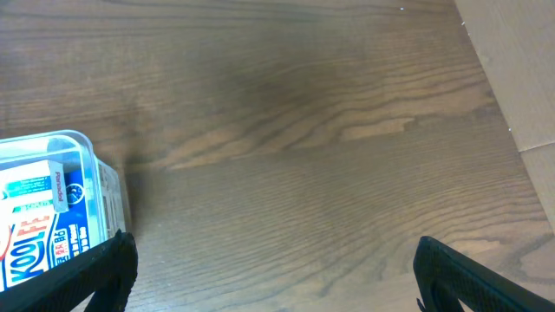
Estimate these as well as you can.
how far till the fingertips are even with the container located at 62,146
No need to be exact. 161 millimeters
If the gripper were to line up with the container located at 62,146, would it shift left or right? left
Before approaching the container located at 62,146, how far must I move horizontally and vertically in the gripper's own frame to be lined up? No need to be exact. left: 194 millimeters; down: 28 millimeters
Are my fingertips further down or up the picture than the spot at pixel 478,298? up
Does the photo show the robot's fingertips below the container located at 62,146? yes
